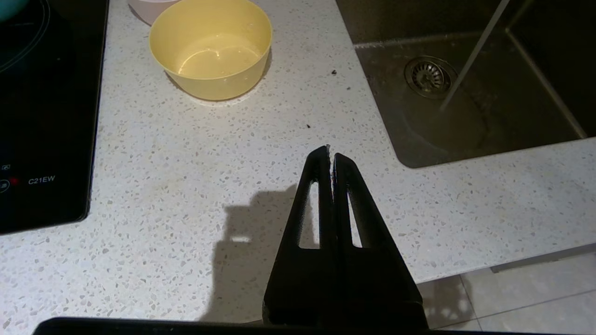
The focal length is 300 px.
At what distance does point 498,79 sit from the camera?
65.1cm

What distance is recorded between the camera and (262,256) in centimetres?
25.1

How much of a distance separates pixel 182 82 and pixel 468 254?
29.8 cm

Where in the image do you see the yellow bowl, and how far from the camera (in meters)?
[212, 46], 0.339 meters

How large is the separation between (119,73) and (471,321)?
123.0cm

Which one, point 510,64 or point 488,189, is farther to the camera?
point 510,64

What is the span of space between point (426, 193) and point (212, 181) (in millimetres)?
196

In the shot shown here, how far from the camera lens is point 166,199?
266 millimetres

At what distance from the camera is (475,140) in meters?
0.583

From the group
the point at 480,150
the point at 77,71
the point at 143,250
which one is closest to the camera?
the point at 143,250

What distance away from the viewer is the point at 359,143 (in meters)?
0.303

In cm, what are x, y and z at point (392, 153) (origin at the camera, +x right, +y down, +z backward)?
(9.0, -1.8, -30.1)

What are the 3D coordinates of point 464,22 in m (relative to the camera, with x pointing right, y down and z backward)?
(0.352, -0.322, -0.658)

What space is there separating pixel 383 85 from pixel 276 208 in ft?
1.490

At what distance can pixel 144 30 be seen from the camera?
34.2cm

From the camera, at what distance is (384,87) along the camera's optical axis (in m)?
0.624

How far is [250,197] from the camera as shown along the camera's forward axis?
0.271 metres

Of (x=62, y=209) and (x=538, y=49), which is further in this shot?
(x=538, y=49)
